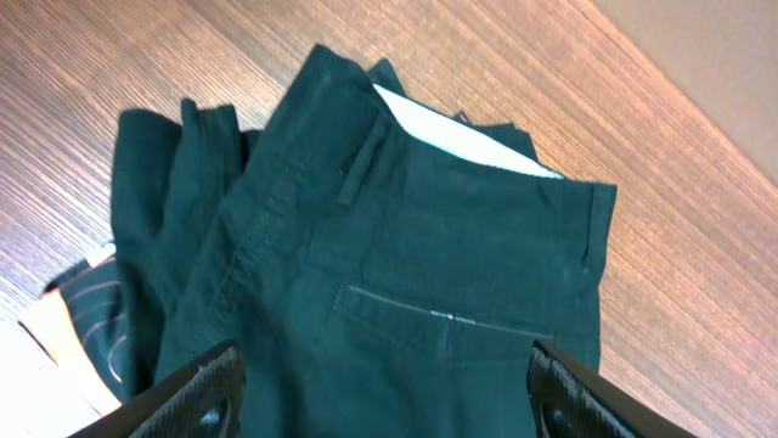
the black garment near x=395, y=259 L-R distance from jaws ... right by 0.4 centimetres
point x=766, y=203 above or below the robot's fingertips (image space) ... above
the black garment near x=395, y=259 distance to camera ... 27.1 centimetres
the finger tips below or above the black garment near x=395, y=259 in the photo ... below
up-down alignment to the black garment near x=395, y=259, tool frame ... down by 7.2 centimetres
